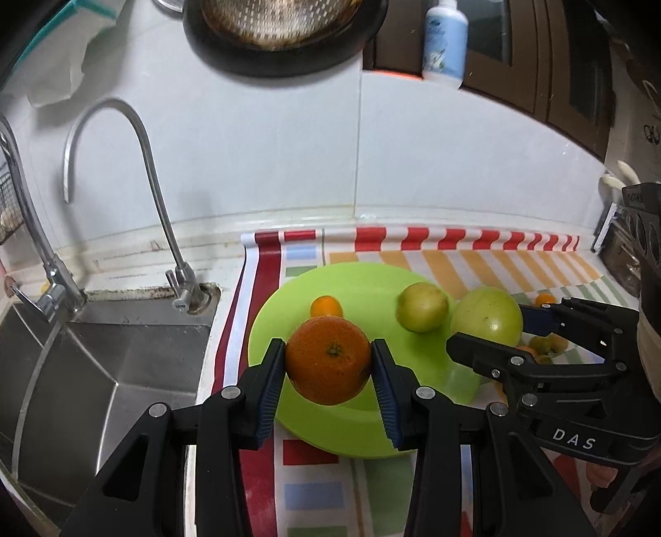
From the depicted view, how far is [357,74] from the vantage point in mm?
222

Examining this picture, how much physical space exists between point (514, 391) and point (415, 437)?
0.186 ft

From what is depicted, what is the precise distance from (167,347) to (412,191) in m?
0.38

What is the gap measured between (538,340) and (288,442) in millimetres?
275

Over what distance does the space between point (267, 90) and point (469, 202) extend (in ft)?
1.10

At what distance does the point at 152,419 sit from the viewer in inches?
2.21

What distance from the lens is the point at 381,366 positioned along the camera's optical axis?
0.314ft

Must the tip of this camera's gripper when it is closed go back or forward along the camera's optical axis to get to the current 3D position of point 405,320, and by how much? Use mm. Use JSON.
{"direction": "forward", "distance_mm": 104}

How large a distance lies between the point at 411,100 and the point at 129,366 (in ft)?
1.56

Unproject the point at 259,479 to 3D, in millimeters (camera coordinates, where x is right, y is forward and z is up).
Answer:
(-51, 140, -147)

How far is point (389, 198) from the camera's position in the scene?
0.34 metres

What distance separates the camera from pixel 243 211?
0.33 meters

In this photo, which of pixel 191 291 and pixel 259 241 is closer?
pixel 191 291

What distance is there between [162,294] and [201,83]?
0.945ft

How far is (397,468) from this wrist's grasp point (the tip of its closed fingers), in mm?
120

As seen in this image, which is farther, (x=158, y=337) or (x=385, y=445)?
(x=158, y=337)

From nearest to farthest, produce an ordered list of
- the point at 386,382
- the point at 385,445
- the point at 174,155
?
the point at 386,382, the point at 385,445, the point at 174,155

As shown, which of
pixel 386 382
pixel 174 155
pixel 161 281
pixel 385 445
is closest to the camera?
pixel 386 382

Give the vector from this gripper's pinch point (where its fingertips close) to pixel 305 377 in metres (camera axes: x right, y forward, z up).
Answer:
(-0.009, -0.033, -0.005)

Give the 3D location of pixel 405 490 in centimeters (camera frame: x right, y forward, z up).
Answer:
(5.7, 13.2, -15.4)

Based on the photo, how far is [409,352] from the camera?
229 millimetres

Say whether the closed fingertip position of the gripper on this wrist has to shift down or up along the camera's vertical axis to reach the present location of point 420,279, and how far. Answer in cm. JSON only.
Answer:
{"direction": "up", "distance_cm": 3.6}

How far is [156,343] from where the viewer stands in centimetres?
25.5

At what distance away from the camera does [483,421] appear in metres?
0.06

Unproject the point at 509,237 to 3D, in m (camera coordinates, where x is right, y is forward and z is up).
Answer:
(0.322, 0.361, 0.076)

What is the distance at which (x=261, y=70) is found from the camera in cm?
19.8
